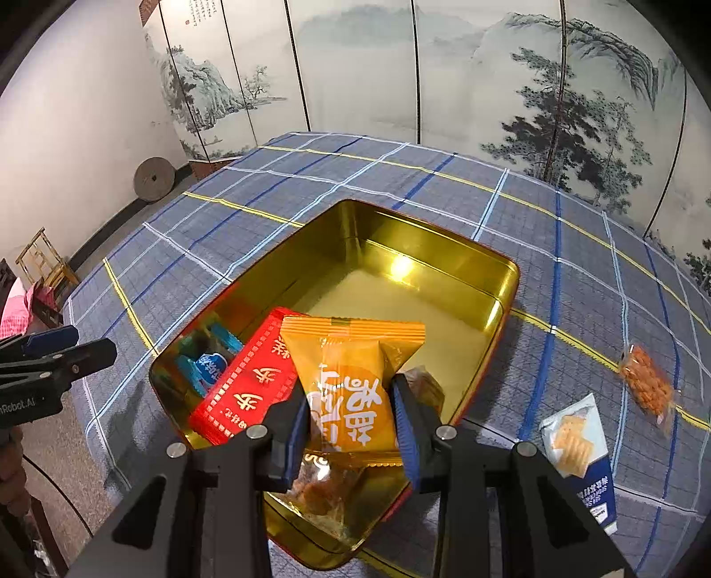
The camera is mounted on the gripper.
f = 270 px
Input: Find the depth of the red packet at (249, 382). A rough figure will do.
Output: That's 149 millimetres.
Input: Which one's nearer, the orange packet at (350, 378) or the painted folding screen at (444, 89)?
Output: The orange packet is the nearer one.
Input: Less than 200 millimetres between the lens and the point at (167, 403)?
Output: Yes
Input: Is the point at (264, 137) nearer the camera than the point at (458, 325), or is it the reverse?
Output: The point at (458, 325) is closer to the camera.
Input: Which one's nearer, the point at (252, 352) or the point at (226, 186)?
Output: That's the point at (252, 352).
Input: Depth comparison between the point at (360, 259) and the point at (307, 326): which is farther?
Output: The point at (360, 259) is the more distant one.
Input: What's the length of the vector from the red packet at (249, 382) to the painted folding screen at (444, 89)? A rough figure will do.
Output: That's roughly 1006 millimetres.
